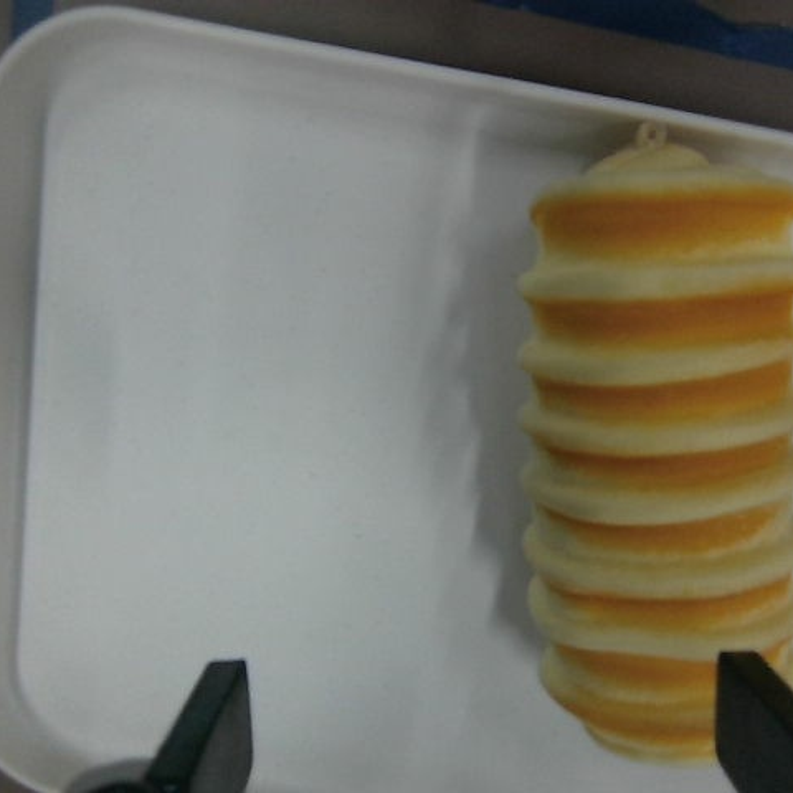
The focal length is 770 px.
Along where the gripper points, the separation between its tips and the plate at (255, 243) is 1.8 in.
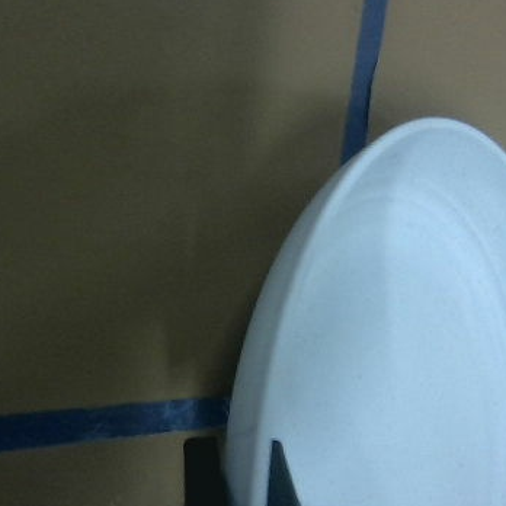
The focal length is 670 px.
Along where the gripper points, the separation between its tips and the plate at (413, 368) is 2.4 in.
